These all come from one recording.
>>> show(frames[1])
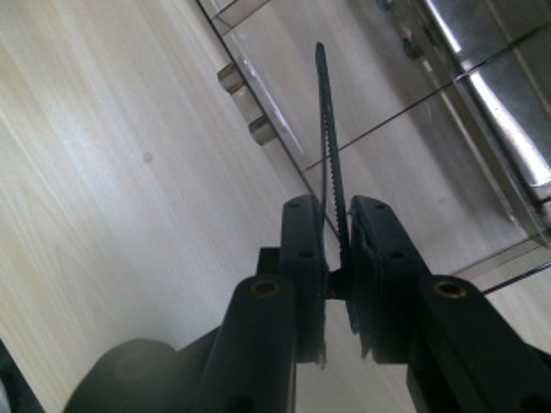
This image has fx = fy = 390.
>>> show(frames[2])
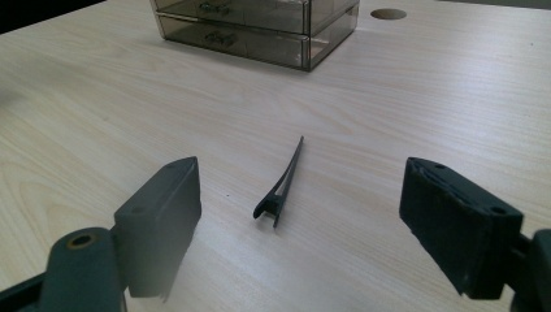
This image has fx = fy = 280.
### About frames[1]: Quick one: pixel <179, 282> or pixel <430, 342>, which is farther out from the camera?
pixel <179, 282>

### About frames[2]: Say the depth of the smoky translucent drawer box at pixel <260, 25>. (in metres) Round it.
0.29

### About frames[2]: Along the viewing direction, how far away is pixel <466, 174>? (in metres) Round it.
0.19

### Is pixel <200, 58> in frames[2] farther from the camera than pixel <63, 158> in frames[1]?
Yes

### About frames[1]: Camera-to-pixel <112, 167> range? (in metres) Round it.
0.22

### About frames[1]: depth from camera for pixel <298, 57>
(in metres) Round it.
0.20

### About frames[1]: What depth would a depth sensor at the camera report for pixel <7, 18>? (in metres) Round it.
0.22

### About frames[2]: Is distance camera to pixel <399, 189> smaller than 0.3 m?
Yes

